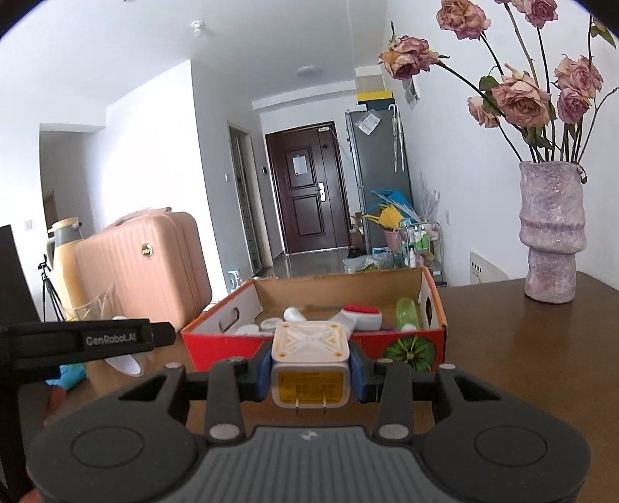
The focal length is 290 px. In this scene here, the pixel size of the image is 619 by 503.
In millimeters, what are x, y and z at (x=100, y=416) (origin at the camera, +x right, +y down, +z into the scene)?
(-52, 34, 51)

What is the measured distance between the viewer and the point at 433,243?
6.103ft

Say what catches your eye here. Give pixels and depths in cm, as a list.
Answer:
- mottled lilac ceramic vase [551, 232]: 34.2 cm
- cardboard box [222, 348]: 33.6 cm
- plug adapter [310, 364]: 11.7 cm

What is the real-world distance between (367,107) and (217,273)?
94.84 inches

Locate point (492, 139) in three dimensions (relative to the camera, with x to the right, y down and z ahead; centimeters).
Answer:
(71.4, -54.8, 86.6)

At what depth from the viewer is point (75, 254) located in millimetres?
499

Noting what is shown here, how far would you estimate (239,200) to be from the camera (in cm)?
347.8

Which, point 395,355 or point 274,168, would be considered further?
point 274,168

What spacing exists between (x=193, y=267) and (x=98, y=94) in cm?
344.3

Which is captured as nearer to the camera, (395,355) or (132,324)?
(132,324)

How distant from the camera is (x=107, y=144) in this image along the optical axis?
261.6cm

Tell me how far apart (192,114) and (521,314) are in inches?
121.43

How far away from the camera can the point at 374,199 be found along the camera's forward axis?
2.81 m

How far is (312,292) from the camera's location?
53.6 centimetres

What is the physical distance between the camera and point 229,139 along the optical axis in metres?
3.25

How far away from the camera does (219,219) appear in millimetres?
2917

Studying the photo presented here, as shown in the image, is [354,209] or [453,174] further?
[354,209]

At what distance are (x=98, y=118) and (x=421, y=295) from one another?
399.3cm
